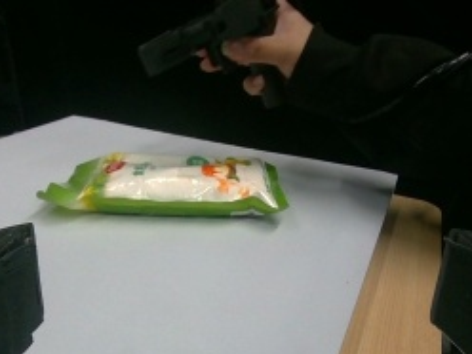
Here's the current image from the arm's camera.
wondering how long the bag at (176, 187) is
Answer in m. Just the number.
0.206
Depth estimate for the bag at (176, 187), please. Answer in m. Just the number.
0.375
